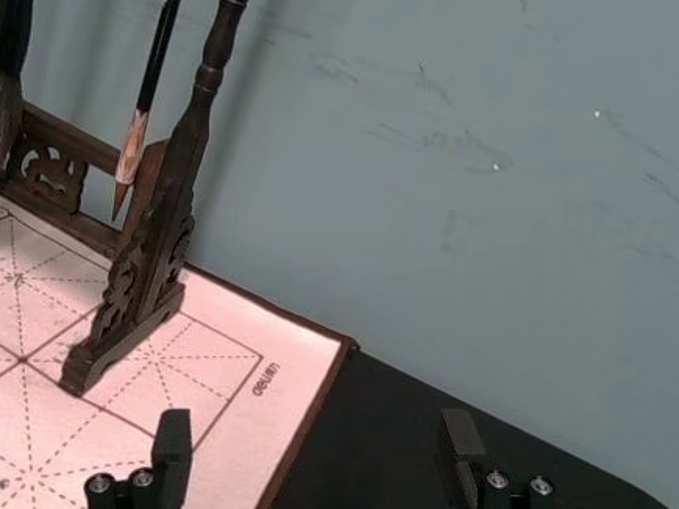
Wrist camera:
I'm checking: pixel column 648, row 501 further than 300 mm from the camera? Reply YES or NO.
YES
I'd like to know the distance between pixel column 384, row 478 and pixel column 618, row 377. Answer in millimetres. Just the number.
187
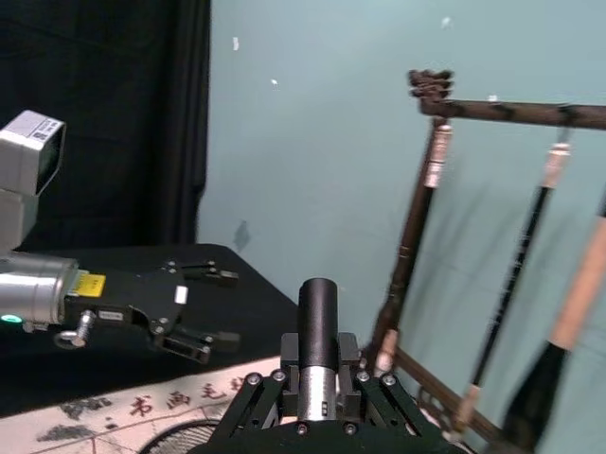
I'm checking: pixel column 216, row 108 further than 2000 mm from the camera? Reply YES or NO.
NO
I'd like to know the distance between pixel column 356, row 304 and pixel column 345, row 229. Answer in millimetres. Just the number.
113
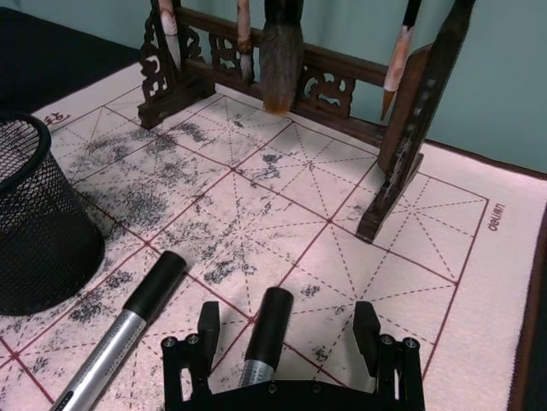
I'm checking: pixel column 528, row 79 further than 500 mm from the camera? Reply YES or NO.
NO
I'd like to know the distance between pixel column 429, row 382 and pixel column 385, row 164. Answer in millimetres. Just the number.
145
